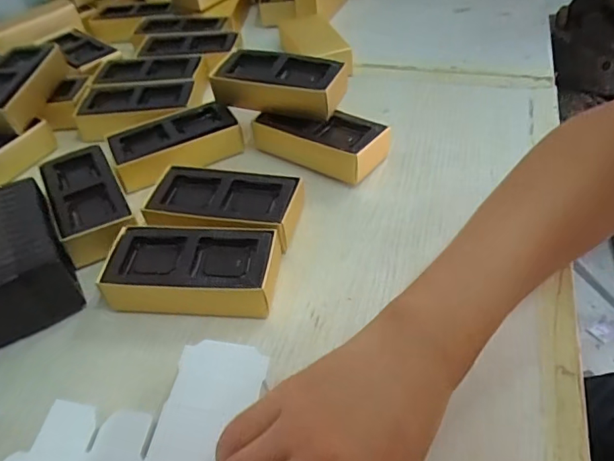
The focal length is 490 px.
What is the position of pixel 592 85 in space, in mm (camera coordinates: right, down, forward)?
(466, -238, 798)

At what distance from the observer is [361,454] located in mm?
194

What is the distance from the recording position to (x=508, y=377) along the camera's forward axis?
285 mm

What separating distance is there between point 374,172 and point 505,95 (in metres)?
0.187

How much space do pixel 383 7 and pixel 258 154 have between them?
0.378 m

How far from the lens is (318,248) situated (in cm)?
37.2

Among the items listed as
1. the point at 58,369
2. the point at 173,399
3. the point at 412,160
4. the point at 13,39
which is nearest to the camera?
the point at 173,399

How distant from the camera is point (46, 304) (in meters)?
0.332

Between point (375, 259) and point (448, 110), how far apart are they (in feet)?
0.718

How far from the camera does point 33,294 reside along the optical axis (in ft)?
1.056

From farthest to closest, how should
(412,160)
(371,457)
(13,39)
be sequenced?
(13,39) → (412,160) → (371,457)

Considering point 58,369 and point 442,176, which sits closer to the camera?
point 58,369

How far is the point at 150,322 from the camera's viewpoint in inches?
13.35

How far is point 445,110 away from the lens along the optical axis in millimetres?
503

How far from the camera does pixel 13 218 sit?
0.345 meters

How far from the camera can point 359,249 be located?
14.58 inches

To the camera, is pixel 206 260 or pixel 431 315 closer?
pixel 431 315

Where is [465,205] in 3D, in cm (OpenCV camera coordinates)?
(12.8, -2.0, 39.5)

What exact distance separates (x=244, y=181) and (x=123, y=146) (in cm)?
13.4

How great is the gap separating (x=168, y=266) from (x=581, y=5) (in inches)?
31.72

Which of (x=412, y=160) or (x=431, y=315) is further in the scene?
(x=412, y=160)

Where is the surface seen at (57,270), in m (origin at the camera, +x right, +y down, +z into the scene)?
(-0.163, 0.026, 0.324)

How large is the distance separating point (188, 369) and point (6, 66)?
38.6cm
